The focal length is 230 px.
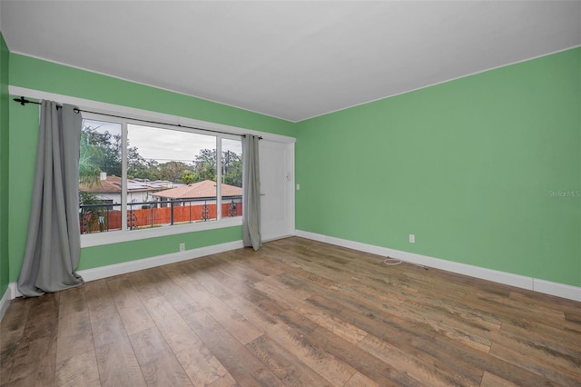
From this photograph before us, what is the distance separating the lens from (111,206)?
3154 millimetres

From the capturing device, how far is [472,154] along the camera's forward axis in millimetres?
2990

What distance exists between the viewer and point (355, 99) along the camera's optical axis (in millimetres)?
3906

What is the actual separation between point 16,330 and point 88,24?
271 centimetres

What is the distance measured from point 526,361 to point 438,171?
231 cm

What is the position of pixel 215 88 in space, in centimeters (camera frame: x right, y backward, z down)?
(-112, -341, -157)

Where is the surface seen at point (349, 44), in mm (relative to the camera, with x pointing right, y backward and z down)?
(594, -2312, -1505)

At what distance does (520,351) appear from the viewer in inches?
66.7

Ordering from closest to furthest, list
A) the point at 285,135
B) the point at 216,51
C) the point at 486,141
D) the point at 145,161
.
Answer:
the point at 216,51 < the point at 486,141 < the point at 145,161 < the point at 285,135

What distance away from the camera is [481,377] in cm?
147

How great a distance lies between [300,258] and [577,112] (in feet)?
12.1

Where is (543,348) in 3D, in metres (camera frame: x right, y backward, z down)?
(1.90, -1.71, 1.16)

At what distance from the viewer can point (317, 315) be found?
7.11ft

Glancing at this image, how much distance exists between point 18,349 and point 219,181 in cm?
296

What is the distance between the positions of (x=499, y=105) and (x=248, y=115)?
3763 mm

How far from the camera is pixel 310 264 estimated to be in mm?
3494

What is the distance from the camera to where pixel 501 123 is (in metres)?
2.77

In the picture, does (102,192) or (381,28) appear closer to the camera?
(381,28)

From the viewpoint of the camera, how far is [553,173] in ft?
8.19

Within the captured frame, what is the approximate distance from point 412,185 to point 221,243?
11.1ft

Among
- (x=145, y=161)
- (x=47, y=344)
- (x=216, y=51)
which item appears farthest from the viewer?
(x=145, y=161)

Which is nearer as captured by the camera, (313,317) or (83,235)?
(313,317)

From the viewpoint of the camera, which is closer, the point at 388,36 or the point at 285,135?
the point at 388,36
